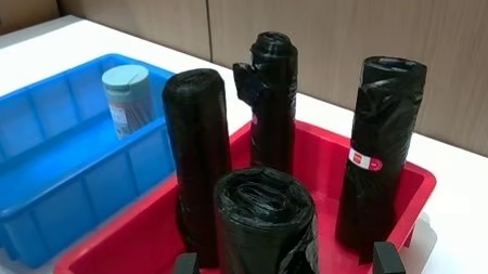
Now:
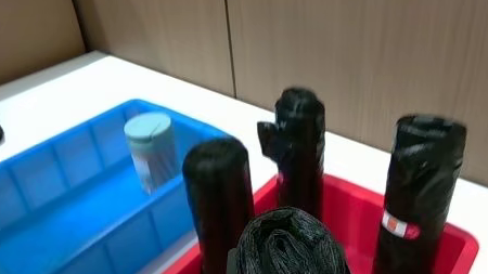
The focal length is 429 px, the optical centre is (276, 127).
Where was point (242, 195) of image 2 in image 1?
[218, 123]
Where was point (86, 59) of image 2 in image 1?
[61, 21]
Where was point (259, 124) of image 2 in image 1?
[235, 65]
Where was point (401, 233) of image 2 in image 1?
[366, 166]
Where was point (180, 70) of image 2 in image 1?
[157, 35]
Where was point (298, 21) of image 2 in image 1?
out of view
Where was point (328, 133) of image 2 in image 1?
[301, 95]
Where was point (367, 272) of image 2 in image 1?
[334, 213]
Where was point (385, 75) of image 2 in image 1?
[356, 36]
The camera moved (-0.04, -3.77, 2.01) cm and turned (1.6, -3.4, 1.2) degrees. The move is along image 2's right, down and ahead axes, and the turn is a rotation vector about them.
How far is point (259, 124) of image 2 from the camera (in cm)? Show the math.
Same point in image 1: (235, 65)
Lens distortion: small
Without the rotation = (235, 65) rotated by (-1.6, 3.4, -1.2) degrees = (260, 78)
Parallax in y = 78 - 124 = -46 px
Pixels from centre = 78 - 127 = -49 px
Depth = (focal length * move down - pixels from centre * move ahead) / parallax = (429 * (-3.77) - (-49) * 2.01) / (-46) = (-1617.33 - (-98.49)) / (-46) = -1518.84 / (-46) = 33.0 cm
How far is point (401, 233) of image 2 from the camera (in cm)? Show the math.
Same point in image 1: (366, 166)
Lens distortion: small
Without the rotation = (366, 166) rotated by (-1.6, 3.4, -1.2) degrees = (394, 177)
Parallax in y = 177 - 233 = -56 px
Pixels from centre = 177 - 127 = 50 px
Depth = (focal length * move down - pixels from centre * move ahead) / parallax = (429 * (-3.77) - 50 * 2.01) / (-56) = (-1617.33 - 100.5) / (-56) = -1717.83 / (-56) = 30.7 cm
